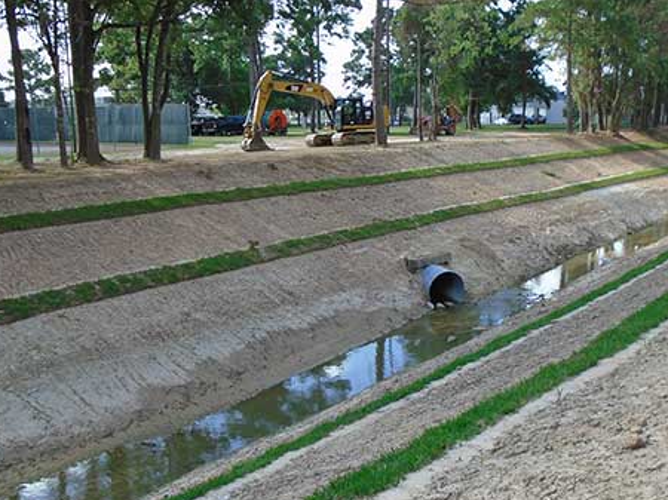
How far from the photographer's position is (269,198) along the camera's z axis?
998 inches

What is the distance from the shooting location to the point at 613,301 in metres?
15.4

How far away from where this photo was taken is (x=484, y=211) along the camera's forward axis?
2912 centimetres

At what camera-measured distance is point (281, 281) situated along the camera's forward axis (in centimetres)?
1988

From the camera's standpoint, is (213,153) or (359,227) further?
(213,153)

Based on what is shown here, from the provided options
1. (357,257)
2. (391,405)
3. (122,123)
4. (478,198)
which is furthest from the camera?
(122,123)

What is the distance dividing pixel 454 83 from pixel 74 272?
4316cm

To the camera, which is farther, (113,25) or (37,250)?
(113,25)

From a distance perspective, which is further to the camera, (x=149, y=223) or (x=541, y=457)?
(x=149, y=223)

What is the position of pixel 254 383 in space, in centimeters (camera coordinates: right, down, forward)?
(-156, 263, 1549)

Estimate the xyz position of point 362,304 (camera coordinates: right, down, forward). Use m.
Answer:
(0.75, 1.41, 20.05)

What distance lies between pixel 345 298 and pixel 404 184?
1139 cm

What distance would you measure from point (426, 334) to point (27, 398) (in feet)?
29.3

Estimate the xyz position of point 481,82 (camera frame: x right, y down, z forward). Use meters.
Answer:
(13.92, -15.81, 72.42)

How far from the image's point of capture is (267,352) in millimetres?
16807

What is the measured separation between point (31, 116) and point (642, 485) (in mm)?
45349

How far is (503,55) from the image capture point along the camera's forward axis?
71.1 metres

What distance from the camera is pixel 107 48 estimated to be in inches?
1401

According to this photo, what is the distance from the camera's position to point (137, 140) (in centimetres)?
4666

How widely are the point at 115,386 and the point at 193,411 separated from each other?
1.52 m

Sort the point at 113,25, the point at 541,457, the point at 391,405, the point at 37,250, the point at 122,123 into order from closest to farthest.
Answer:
the point at 541,457, the point at 391,405, the point at 37,250, the point at 113,25, the point at 122,123

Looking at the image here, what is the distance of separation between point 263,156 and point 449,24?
18422mm

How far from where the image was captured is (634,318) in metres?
12.5
